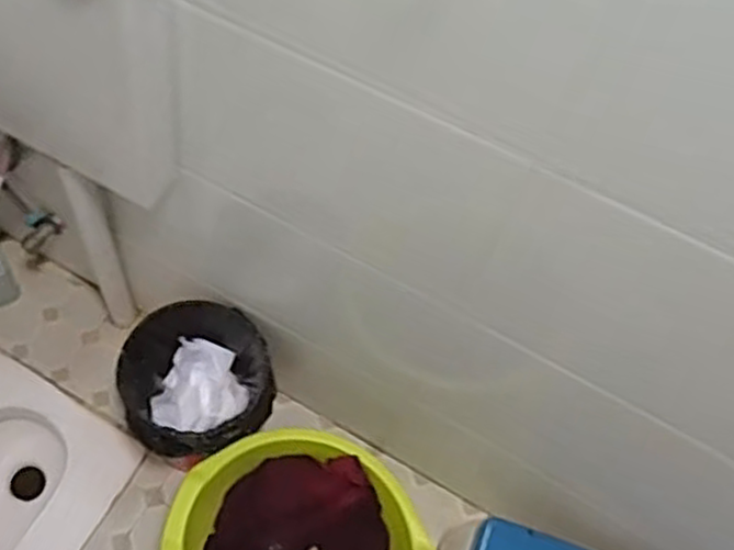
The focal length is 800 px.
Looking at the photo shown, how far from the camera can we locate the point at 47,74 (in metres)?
0.949

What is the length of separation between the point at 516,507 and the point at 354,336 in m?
0.416

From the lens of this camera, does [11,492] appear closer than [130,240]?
No

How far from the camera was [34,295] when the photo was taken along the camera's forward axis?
5.247ft

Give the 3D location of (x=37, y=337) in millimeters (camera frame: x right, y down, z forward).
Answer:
(-677, 129, 1566)

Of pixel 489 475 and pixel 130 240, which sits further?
pixel 489 475

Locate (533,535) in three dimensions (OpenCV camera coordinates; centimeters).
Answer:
(23.5, 37.9, 121.4)

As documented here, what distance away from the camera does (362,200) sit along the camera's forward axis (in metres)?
1.450

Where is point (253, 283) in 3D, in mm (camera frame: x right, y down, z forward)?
(-212, 17, 1477)

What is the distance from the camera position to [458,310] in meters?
1.480

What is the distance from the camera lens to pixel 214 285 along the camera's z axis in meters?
1.465

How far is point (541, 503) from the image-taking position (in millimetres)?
1478

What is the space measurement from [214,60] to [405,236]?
45.8 cm

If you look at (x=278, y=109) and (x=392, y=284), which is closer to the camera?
(x=278, y=109)

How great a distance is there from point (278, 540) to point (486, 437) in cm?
42.5

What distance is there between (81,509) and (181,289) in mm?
444

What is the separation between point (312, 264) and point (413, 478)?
0.435 metres

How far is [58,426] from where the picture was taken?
58.60 inches

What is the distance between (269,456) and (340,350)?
0.864ft

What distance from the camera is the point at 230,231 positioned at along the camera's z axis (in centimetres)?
143.6

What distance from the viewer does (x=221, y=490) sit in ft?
4.271
